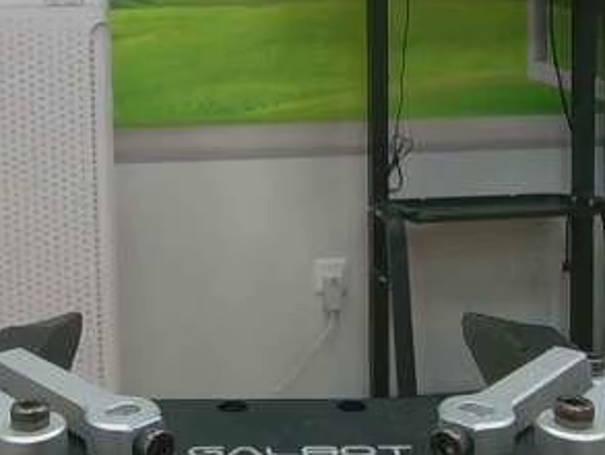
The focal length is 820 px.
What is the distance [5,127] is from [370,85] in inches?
33.78

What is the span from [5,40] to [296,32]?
802mm

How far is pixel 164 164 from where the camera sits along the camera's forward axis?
1.954 metres

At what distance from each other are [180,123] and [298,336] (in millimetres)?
610

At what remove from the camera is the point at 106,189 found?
4.706 feet

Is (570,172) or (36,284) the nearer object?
(36,284)

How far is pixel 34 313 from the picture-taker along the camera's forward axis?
1436mm

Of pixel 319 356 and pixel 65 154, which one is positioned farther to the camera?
pixel 319 356

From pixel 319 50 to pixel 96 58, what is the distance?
72.4cm

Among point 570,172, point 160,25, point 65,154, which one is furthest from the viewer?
point 570,172

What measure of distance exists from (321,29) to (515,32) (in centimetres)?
49.6

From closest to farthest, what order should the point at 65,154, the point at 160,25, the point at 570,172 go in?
the point at 65,154 < the point at 160,25 < the point at 570,172

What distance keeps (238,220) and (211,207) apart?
0.241 ft

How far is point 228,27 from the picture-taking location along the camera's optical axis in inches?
75.69

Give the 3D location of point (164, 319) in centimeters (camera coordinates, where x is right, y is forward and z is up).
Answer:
(-34.4, 202.4, -22.4)

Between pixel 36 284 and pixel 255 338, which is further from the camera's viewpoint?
pixel 255 338

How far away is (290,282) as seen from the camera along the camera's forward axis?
2.064 metres

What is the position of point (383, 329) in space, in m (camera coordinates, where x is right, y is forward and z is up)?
(0.186, 1.984, -0.237)

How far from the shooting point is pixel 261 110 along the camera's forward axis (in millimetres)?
1974

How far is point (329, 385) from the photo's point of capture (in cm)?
212.2

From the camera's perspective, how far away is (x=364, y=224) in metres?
2.073

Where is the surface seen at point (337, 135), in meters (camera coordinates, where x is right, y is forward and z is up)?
(0.084, 2.020, 0.229)

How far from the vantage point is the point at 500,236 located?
2147 millimetres
